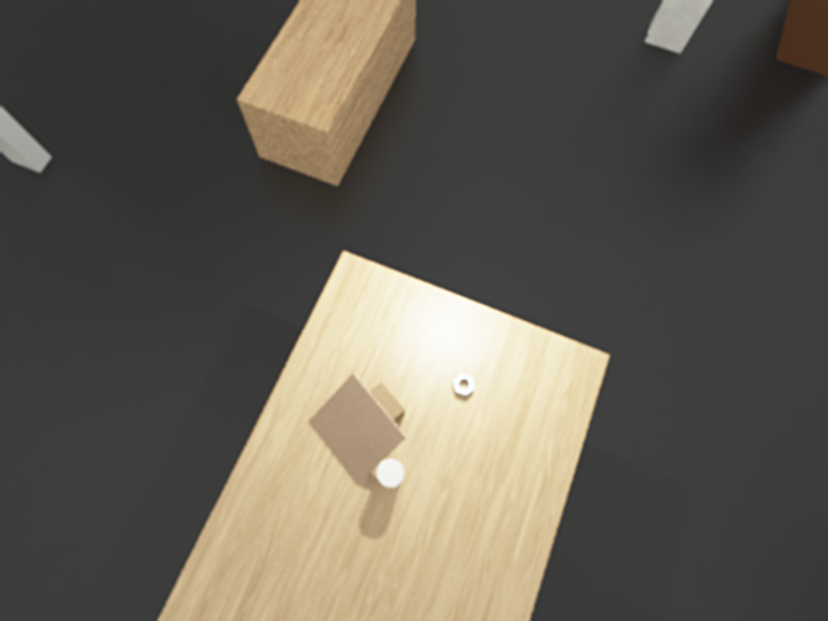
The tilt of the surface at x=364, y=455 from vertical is 53 degrees.
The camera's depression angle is 71 degrees.
